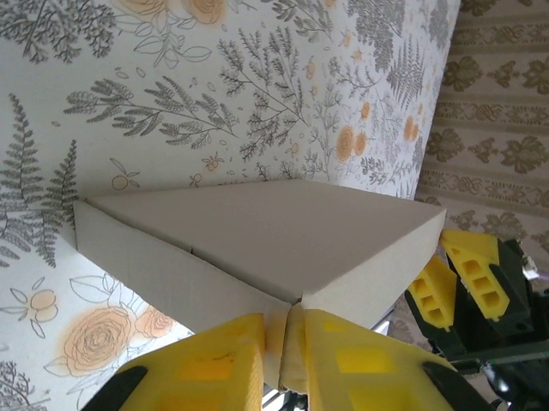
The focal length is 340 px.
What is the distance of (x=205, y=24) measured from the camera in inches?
7.65

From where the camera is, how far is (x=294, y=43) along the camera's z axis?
0.860 ft

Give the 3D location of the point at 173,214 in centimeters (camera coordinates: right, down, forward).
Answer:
(-4.5, 0.4, 14.6)

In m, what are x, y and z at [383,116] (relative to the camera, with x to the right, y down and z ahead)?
(0.138, -0.118, 0.437)

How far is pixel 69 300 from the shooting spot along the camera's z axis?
0.555ft

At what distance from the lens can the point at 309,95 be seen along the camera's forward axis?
0.294m

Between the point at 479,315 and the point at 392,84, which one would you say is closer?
the point at 479,315

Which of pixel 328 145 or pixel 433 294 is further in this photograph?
pixel 328 145

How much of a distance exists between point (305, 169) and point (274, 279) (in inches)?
9.15

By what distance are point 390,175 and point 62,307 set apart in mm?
462

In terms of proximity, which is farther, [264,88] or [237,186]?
[264,88]

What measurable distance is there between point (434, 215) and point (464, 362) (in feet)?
0.404

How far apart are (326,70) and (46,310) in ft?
0.911

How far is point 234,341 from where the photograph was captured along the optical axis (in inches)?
2.91

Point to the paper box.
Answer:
[257,231]

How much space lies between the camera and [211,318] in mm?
108

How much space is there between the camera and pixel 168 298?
122 mm

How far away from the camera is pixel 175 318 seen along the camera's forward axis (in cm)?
12.2
